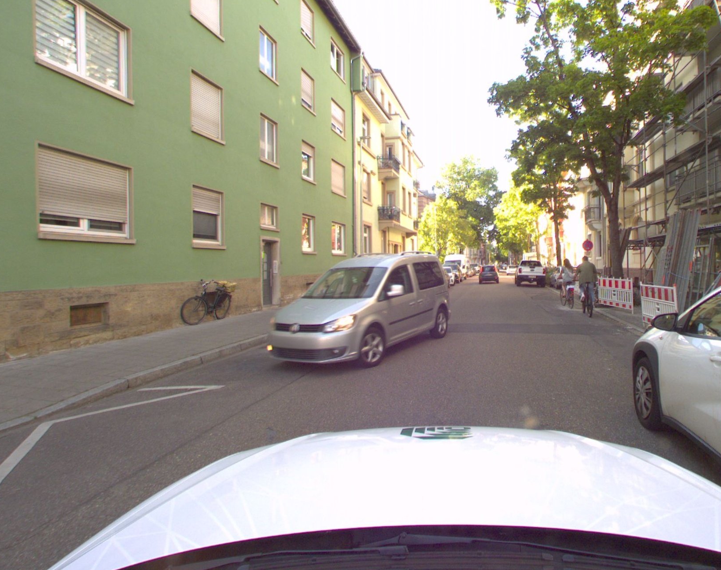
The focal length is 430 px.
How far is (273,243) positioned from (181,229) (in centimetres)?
468

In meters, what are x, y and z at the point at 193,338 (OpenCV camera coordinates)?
(-3.45, 1.12, 10.01)

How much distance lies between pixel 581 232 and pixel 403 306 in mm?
32526

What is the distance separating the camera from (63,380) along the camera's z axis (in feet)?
22.6

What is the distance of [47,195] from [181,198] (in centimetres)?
313

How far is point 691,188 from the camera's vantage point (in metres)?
12.6

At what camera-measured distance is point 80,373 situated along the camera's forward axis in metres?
7.25

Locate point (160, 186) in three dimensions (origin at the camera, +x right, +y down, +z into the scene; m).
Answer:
(-4.54, -2.29, 10.85)

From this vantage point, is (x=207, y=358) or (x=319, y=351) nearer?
(x=319, y=351)

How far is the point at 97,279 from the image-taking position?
9.36m

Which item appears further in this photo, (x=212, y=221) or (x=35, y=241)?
(x=212, y=221)

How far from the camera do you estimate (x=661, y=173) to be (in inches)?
603

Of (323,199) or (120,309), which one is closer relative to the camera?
(120,309)

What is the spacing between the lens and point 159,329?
35.7 feet

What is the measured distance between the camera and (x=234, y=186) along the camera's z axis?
13.5 m

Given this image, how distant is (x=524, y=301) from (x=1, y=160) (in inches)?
628

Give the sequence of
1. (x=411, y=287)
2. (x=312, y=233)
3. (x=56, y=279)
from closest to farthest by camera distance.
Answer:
(x=411, y=287) → (x=56, y=279) → (x=312, y=233)

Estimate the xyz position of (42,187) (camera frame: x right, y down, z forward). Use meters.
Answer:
(-5.46, -1.71, 8.50)

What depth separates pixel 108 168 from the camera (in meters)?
9.70

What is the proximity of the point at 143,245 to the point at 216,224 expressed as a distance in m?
2.87

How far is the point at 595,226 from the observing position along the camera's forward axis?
27230 mm

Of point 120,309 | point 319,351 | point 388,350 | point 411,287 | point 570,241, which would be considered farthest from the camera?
point 570,241

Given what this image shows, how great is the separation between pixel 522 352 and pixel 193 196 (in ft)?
30.8
